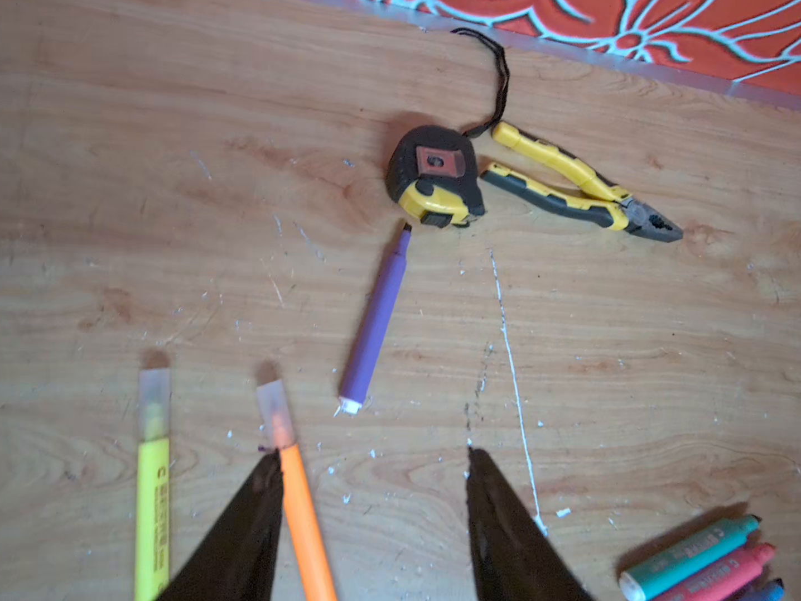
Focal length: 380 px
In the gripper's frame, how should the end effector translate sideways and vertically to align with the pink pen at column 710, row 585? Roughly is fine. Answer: The alignment correction needed for the pink pen at column 710, row 585 in the gripper frame is 0.23 m to the right and 0.20 m down.
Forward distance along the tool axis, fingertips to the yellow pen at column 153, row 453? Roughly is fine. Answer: The fingertips would draw level with the yellow pen at column 153, row 453 after a forward move of 0.08 m.
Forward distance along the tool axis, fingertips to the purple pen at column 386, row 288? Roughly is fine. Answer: The fingertips would draw level with the purple pen at column 386, row 288 after a forward move of 0.16 m.
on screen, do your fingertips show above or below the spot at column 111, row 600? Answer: The fingertips appear above the spot at column 111, row 600 in the image.
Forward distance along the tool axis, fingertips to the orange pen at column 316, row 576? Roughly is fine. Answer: The fingertips would draw level with the orange pen at column 316, row 576 after a forward move of 0.05 m.
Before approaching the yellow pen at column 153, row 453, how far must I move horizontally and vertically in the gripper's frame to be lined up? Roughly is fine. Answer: To center the yellow pen at column 153, row 453 on the tool axis, the gripper moves 0.11 m to the left and 0.09 m down.
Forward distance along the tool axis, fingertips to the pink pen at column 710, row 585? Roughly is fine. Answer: The fingertips would draw level with the pink pen at column 710, row 585 after a forward move of 0.07 m.
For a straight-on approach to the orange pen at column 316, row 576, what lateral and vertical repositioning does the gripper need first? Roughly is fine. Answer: You point straight at the orange pen at column 316, row 576 after moving 0.03 m to the left and 0.15 m down.
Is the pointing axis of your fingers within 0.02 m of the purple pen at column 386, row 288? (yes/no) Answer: no
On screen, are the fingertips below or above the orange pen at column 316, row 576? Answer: The fingertips appear above the orange pen at column 316, row 576 in the photo.
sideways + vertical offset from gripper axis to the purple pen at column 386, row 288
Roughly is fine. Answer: To center the purple pen at column 386, row 288 on the tool axis, the gripper moves 0.02 m to the right and 0.04 m down.
